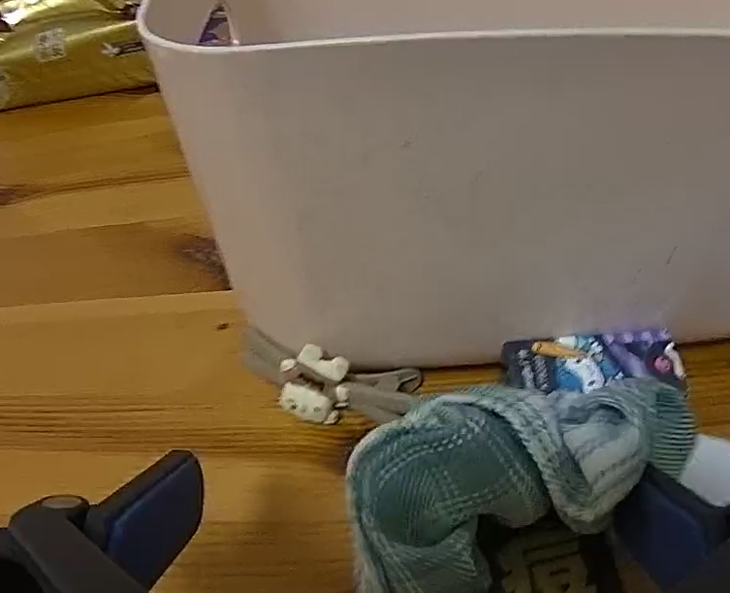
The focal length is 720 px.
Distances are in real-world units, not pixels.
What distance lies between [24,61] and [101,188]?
0.133m

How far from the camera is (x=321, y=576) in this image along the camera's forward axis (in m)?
0.184

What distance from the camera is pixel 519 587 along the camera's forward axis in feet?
0.471

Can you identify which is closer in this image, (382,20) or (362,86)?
(362,86)

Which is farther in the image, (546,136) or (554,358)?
(554,358)

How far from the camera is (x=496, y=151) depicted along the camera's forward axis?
6.19 inches

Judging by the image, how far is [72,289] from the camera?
0.928ft

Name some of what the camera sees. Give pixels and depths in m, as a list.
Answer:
- green cloth [504, 480]: 0.134 m
- gold packet [58, 45]: 0.386 m
- beige bin [591, 160]: 0.158 m
- small purple box [591, 357]: 0.198 m
- black cube [549, 578]: 0.144 m

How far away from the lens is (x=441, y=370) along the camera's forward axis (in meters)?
0.226

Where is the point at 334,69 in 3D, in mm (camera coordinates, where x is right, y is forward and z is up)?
(-6, 143, 46)

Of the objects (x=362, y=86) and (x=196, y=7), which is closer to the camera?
(x=362, y=86)

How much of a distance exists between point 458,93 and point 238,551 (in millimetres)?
134

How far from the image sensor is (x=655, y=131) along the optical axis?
0.151m

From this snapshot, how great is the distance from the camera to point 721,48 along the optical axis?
0.134 metres

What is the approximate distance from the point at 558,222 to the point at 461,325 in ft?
0.145

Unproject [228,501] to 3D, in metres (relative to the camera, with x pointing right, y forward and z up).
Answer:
(-0.041, 0.205, -0.060)

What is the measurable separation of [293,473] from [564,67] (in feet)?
0.448

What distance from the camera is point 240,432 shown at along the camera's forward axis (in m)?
0.223
